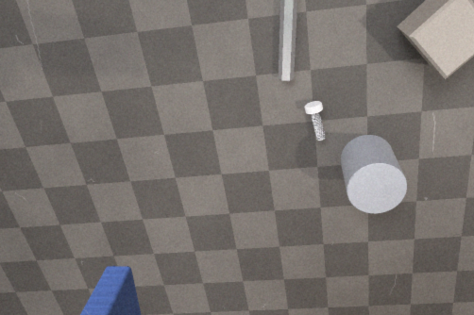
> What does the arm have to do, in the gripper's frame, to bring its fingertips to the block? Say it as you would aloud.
Right six centimetres, up three centimetres and forward thirteen centimetres.
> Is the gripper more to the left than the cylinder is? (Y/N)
Y.
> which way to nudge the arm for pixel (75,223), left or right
Left.
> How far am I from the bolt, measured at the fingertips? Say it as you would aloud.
Fifteen centimetres.
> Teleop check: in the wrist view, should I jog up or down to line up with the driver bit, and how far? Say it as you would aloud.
Up two centimetres.
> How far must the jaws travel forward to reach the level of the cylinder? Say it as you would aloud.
Twelve centimetres.
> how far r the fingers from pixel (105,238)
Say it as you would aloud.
Twenty-three centimetres.
